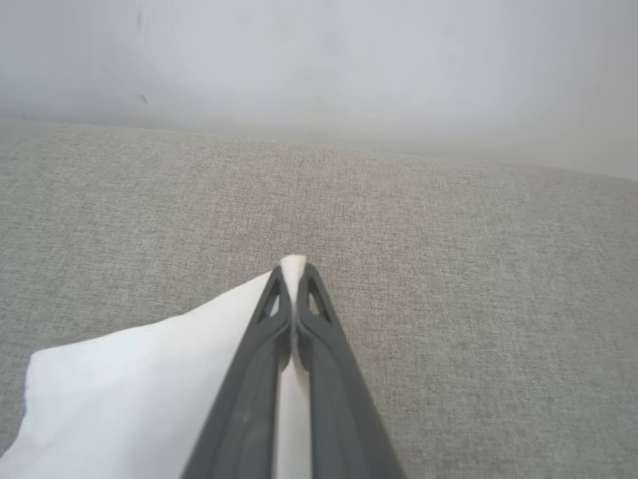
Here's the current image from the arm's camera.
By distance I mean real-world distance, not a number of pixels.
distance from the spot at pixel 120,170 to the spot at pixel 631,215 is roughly 304 millimetres
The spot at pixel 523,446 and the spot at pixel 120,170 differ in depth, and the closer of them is the spot at pixel 523,446.
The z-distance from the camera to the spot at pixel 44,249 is 152 millimetres.
